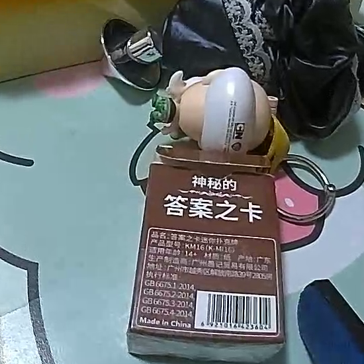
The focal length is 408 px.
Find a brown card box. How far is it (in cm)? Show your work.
Pixel: (209, 257)
Endpoints: (137, 256), (281, 265)
Size in pixels = √((281 - 137)² + (265 - 256)²) = 144 px
True size ≈ 3.9 cm
Depth = focal length · true size / size in pixels = 408 · 3.9 / 144 = 11.1 cm
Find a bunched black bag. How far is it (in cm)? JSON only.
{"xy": [279, 52], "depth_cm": 13.6}
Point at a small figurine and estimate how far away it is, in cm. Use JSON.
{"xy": [222, 112], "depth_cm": 12.8}
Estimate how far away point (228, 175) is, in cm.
12.4
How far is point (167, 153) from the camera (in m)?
0.128
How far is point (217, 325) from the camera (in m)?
0.093
